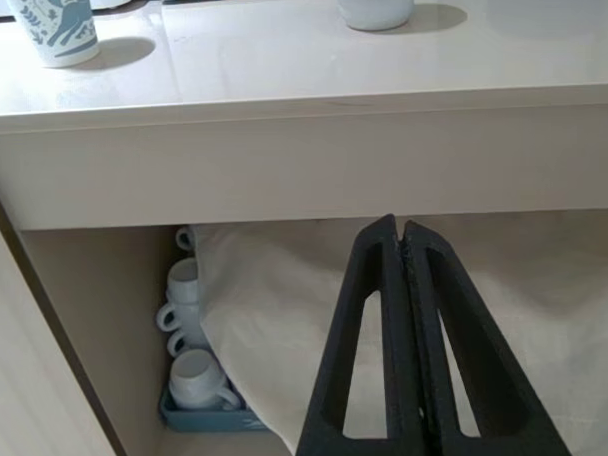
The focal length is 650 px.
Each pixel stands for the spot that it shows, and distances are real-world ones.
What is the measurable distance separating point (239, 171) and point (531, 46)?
23.7cm

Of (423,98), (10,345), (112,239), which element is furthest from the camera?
(112,239)

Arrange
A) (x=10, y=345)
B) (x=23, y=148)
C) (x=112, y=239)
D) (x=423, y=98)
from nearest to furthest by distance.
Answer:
(x=423, y=98), (x=23, y=148), (x=10, y=345), (x=112, y=239)

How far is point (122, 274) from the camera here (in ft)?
2.453

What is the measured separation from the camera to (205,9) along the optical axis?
0.642 meters

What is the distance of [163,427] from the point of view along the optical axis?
832 mm

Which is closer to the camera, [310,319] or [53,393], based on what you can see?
[53,393]

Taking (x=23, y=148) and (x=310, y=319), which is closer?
(x=23, y=148)

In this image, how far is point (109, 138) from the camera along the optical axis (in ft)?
1.611

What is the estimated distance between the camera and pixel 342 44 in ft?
1.738

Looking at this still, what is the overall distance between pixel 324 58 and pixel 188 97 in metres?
0.110

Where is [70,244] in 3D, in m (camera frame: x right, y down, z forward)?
(-0.220, 0.016, 0.636)

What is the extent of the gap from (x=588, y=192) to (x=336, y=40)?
0.231 meters

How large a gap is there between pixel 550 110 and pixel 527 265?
309 mm

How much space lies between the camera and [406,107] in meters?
0.447

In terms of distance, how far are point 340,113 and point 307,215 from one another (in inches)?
3.77

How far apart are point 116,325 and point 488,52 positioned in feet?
1.570

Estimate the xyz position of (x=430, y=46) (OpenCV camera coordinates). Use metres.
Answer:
(0.099, -0.140, 0.506)

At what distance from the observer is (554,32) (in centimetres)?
50.3

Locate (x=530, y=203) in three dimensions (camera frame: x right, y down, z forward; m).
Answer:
(0.173, -0.019, 0.490)

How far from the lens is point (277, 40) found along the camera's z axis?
0.554 meters

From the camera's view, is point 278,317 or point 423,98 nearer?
point 423,98

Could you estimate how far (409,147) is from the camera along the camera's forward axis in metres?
0.469
